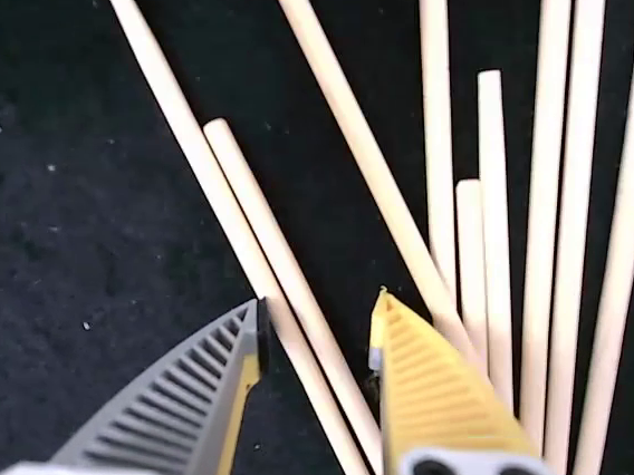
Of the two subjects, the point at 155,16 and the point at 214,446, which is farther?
the point at 155,16

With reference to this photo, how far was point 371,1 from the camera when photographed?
4.55 inches

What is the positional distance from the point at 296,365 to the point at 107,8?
0.095 metres

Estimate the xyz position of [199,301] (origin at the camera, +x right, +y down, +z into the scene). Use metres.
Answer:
(-0.029, 0.016, 0.124)

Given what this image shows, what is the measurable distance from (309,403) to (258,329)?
3.0cm

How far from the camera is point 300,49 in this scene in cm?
11.6

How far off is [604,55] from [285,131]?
0.075 metres

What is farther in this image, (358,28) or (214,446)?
(358,28)

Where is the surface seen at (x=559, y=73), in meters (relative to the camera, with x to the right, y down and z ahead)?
(0.054, -0.037, 0.117)

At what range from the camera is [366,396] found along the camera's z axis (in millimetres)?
129

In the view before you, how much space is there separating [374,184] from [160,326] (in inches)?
2.47

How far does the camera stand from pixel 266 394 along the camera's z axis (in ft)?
0.420

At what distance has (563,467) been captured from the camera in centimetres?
13.1

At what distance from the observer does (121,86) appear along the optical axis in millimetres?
116

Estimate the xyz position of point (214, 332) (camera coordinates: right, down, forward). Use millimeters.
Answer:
(-22, 21, 109)

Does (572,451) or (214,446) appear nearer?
(214,446)

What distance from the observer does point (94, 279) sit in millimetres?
122

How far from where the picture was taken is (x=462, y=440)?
0.083m

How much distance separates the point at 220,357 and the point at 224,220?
0.033 meters

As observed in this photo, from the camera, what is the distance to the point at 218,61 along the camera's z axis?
0.116 m

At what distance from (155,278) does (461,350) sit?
0.076m
